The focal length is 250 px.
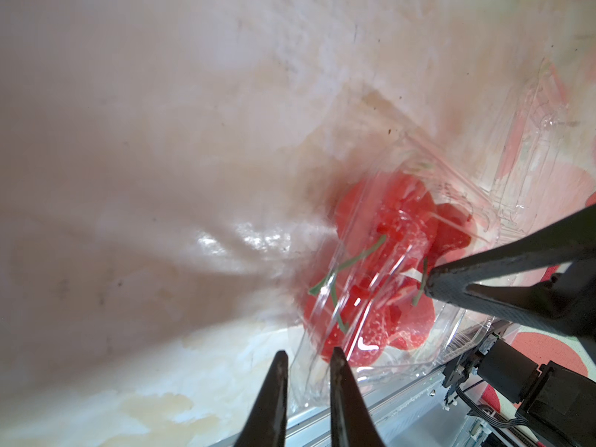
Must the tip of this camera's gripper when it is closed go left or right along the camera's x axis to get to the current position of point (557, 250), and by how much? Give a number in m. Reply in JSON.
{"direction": "right", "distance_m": 0.083}

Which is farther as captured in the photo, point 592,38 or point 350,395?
point 592,38

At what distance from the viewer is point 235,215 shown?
0.294 ft

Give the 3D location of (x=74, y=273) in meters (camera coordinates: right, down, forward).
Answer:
(-0.061, 0.013, 0.071)

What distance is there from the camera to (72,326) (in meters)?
0.076

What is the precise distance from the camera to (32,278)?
0.067 m

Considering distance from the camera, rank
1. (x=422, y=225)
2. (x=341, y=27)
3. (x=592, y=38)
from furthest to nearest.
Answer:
(x=592, y=38), (x=422, y=225), (x=341, y=27)

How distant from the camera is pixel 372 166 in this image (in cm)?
11.7

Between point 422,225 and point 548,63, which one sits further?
point 548,63

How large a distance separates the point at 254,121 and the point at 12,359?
0.302 feet

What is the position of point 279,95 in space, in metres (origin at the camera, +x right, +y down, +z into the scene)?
(-0.006, -0.039, 0.082)

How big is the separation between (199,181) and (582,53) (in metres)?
0.319

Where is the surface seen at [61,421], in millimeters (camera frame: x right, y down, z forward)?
(-77, 60, 85)

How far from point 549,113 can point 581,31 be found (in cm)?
5.6

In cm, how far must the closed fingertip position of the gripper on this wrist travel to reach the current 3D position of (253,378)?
4.8

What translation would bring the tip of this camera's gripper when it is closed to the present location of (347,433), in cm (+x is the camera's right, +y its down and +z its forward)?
(0.9, -0.2, -3.6)

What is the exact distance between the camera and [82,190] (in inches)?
2.56

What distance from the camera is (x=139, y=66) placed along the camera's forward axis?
0.202 feet

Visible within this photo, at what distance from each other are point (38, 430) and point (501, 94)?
10.46 inches

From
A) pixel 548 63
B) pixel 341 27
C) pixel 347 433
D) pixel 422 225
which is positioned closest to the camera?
pixel 347 433

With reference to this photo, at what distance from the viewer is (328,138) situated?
98 mm

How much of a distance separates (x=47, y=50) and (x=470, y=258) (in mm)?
139

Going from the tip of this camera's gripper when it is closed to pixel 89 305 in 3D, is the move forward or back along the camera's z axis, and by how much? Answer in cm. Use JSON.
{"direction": "back", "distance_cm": 2.0}

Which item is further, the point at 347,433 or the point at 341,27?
the point at 341,27

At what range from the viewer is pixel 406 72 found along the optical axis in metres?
0.106

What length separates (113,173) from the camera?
2.64 inches

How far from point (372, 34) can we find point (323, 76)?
0.085ft
